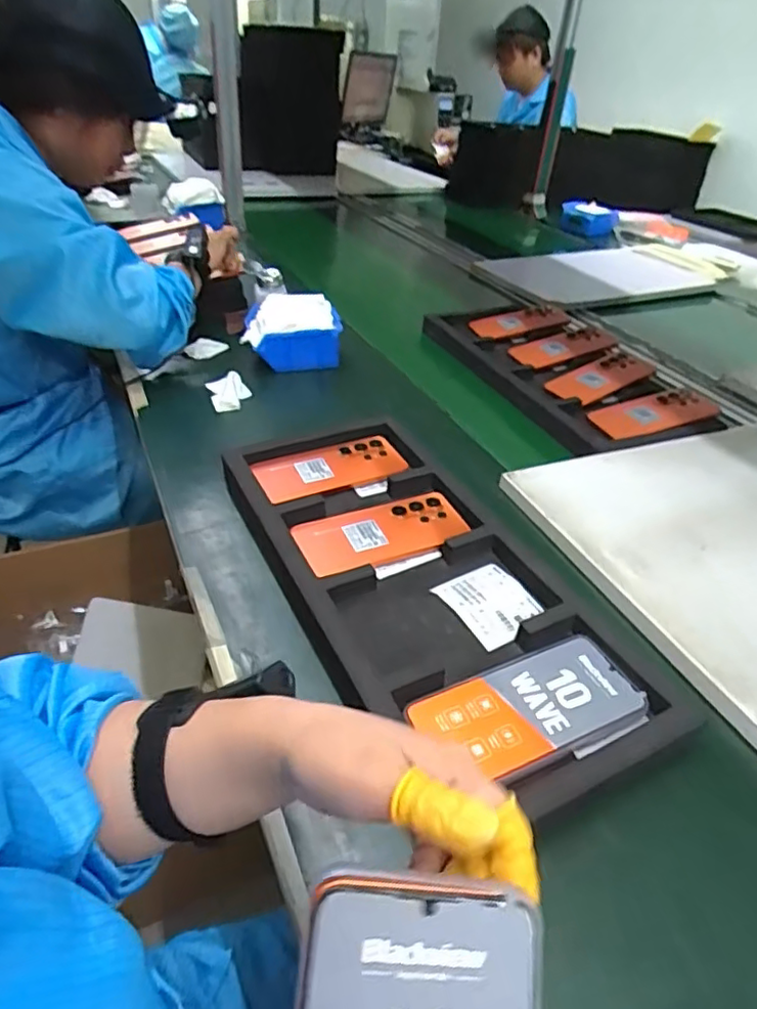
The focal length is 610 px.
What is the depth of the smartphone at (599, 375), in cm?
93.4
